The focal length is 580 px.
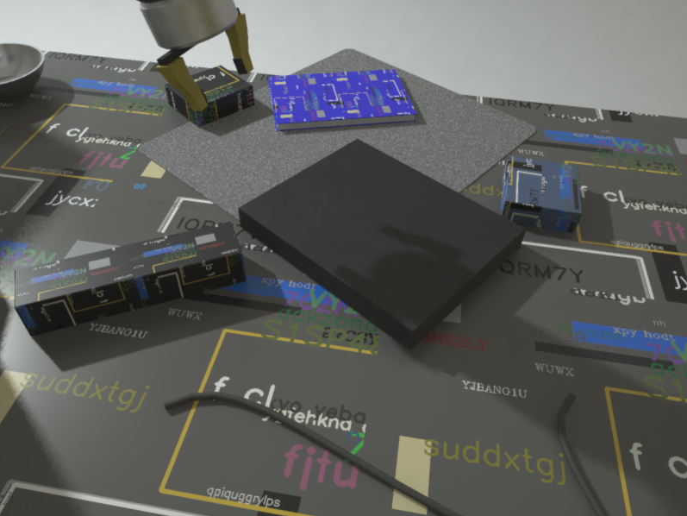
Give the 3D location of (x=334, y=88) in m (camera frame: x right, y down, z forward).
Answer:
(-0.012, -0.223, 0.765)

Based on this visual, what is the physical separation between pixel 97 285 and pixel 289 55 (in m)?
2.036

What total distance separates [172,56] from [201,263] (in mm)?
168

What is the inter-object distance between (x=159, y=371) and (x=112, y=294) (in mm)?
78

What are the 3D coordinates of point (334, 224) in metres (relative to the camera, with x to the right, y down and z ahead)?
(-0.008, -0.031, 0.549)

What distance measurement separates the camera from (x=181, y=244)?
1.672 feet

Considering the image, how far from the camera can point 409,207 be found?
1.870 feet

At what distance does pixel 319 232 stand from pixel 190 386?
18.0 cm

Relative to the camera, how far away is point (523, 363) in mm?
474

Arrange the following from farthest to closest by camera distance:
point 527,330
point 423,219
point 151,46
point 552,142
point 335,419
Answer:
point 151,46 > point 552,142 > point 423,219 > point 527,330 > point 335,419

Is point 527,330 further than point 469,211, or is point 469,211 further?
point 469,211

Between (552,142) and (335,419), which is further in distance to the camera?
(552,142)

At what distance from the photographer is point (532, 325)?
503 millimetres

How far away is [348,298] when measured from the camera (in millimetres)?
505

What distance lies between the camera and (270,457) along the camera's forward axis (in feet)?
1.350

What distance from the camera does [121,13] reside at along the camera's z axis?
2.584 meters

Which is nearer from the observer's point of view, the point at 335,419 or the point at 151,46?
the point at 335,419

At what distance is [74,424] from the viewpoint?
42.6 cm

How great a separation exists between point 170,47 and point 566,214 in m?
0.396

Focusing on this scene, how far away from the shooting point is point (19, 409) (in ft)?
1.423

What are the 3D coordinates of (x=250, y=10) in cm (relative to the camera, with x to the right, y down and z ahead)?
(-42.3, -112.1, 263.8)

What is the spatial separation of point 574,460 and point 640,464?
0.164 ft

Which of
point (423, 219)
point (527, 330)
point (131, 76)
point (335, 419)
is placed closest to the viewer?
point (335, 419)
